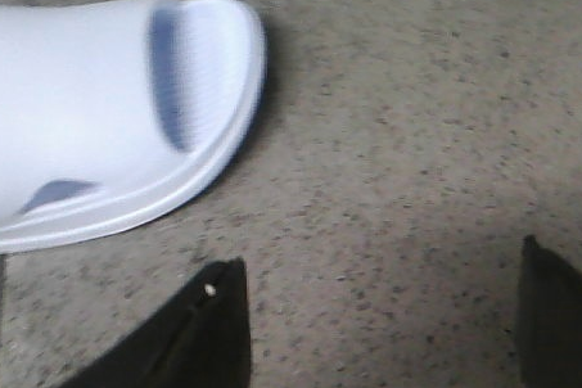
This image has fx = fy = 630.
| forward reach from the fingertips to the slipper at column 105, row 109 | 150 millimeters. |
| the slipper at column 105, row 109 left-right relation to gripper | Left. |
